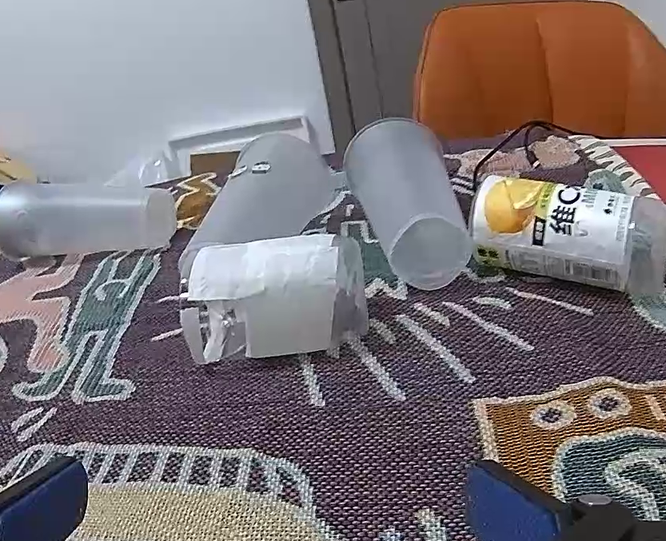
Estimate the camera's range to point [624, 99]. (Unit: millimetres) Maybe 858mm.
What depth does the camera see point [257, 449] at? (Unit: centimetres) Looks like 27.8cm.
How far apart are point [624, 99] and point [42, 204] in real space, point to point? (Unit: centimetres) About 84.9cm.
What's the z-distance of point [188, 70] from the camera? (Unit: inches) I'd say 70.7in.
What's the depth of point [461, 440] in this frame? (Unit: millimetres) Maybe 263mm.
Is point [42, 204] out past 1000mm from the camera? no
